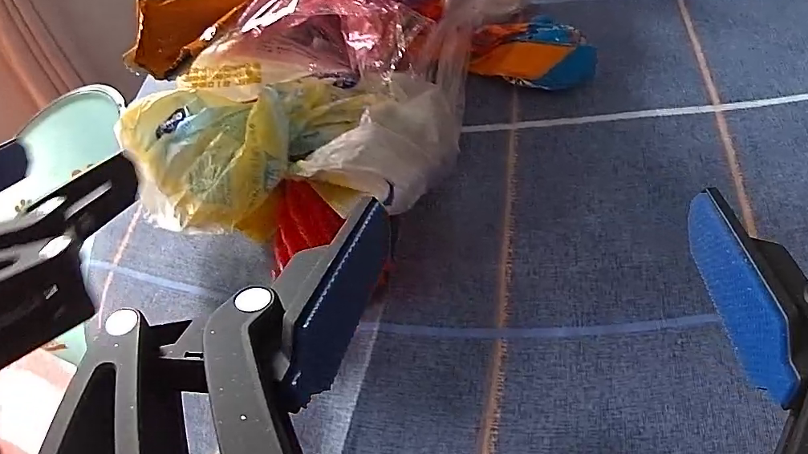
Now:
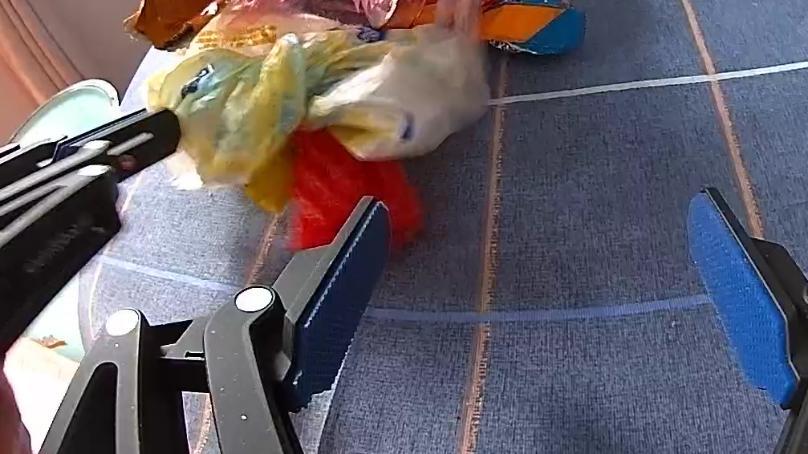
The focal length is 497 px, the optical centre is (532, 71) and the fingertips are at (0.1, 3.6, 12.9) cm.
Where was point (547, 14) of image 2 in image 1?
[559, 52]
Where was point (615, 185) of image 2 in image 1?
[625, 210]
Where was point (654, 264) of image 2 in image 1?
[661, 284]
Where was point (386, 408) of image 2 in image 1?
[407, 419]
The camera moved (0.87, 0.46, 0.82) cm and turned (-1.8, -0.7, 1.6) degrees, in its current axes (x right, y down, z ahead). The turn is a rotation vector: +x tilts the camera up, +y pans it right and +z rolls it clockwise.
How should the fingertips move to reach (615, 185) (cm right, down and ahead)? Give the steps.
Same point in image 1: (625, 210)
Lens distortion: too large to triangulate
Depth by eye ~ 16.9 cm
Right of the camera = (x - centre x) * depth / focal length = (615 - 532) * 16.9 / 497 = 2.8 cm
Down from the camera = (y - centre y) * depth / focal length = (185 - 71) * 16.9 / 497 = 3.9 cm
Offset = (right, down, depth) - fingertips = (2.8, 3.9, 16.9) - (0.1, 3.6, 12.9) = (2.7, 0.3, 4.0) cm
Between the fingers? no
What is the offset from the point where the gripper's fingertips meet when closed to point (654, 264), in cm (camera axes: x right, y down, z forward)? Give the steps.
Same point in image 1: (661, 284)
Lens distortion: too large to triangulate
Depth by eye ~ 14.5 cm
Right of the camera ~ 3.8 cm
Down from the camera ~ 6.1 cm
Offset = (right, down, depth) - fingertips = (3.8, 6.1, 14.5) - (0.1, 3.6, 12.9) = (3.7, 2.5, 1.6) cm
Between the fingers? no
